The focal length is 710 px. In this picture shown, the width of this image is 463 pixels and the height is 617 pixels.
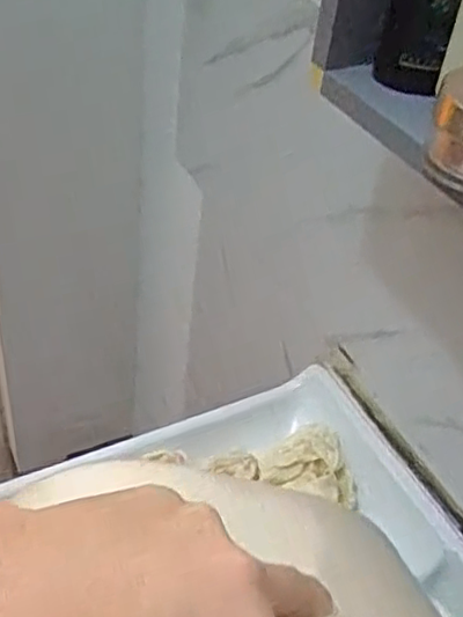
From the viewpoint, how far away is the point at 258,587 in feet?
0.73

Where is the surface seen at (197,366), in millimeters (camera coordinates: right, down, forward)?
(-53, 90, 1114)

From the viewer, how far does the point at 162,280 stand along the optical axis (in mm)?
1036

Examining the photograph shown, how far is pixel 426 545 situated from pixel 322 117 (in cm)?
50.9

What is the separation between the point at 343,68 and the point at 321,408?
35.5 cm

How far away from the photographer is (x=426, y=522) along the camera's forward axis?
0.63m

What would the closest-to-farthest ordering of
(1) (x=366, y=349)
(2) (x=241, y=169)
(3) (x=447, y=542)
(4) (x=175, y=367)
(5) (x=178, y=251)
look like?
(3) (x=447, y=542)
(1) (x=366, y=349)
(2) (x=241, y=169)
(5) (x=178, y=251)
(4) (x=175, y=367)

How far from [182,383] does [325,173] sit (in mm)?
409

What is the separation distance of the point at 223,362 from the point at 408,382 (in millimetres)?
517

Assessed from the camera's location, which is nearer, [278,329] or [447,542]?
[447,542]

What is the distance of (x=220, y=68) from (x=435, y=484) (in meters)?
0.50

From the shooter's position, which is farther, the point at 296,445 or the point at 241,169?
the point at 241,169

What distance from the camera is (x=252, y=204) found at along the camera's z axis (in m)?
0.96

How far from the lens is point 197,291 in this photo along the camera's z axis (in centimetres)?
104.3

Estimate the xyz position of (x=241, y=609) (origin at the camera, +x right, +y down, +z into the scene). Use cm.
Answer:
(0.3, 9.0, 21.7)

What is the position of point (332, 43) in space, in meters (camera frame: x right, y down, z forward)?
(0.064, -0.167, 0.440)

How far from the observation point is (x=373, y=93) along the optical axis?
1.526ft

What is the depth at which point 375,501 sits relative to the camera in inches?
26.27

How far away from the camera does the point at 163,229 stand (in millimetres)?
979

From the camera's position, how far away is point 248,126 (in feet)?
2.80

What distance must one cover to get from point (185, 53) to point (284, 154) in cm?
17.6

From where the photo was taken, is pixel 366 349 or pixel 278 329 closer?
pixel 366 349

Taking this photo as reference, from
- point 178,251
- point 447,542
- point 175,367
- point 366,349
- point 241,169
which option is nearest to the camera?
point 447,542
